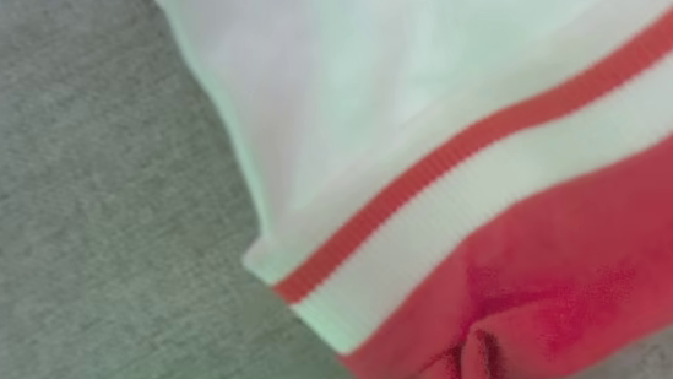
The point at <638, 331> and the point at <6, 50> differ in depth, and the closer of them is the point at <638, 331>.
The range from the camera to the point at <4, 191> is 11.4 centimetres.
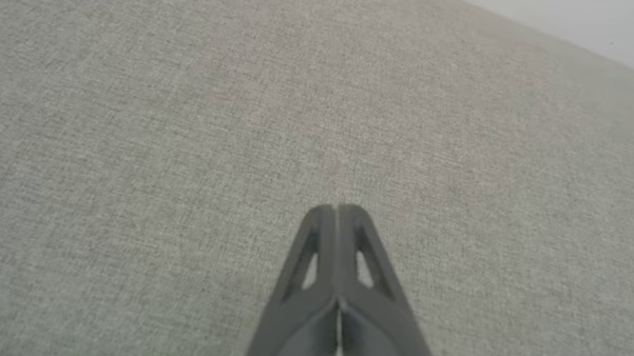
The point at <120, 136> and the point at <345, 11> differ in depth, and the closer of them is the point at <120, 136>.
The range from the camera to the point at <90, 257> is 17.9 centimetres.
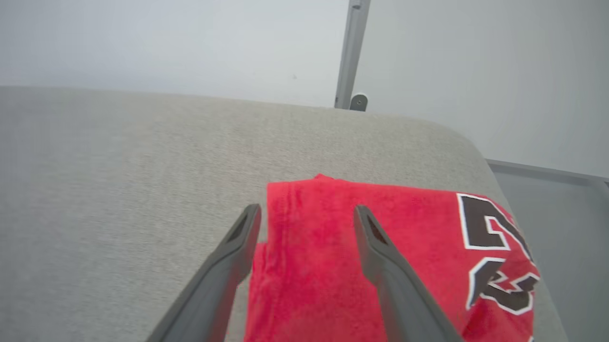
The point at <549, 78> and the garment at <324, 265> differ in depth, and the closer of them is the garment at <324, 265>.
The range from the camera to the point at <211, 322> is 6.1 centimetres.
